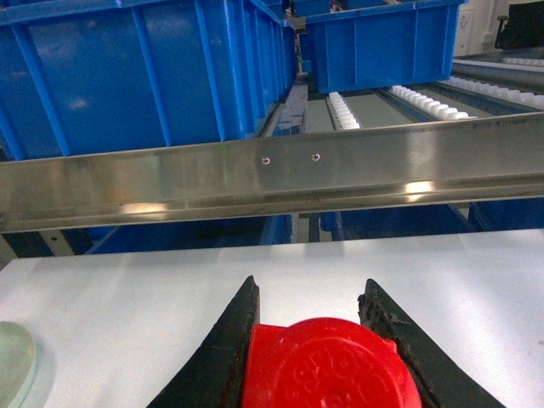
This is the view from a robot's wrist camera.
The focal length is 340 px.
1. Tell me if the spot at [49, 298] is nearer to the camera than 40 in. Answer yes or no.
Yes.
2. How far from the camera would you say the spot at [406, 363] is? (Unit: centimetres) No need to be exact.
7 cm.
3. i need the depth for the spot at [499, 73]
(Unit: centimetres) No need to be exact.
78 cm.
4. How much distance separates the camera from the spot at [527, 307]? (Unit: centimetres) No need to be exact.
37 cm.
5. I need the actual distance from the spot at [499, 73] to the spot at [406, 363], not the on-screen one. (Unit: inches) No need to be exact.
37 in.
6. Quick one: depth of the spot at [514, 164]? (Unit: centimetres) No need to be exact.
37 cm.
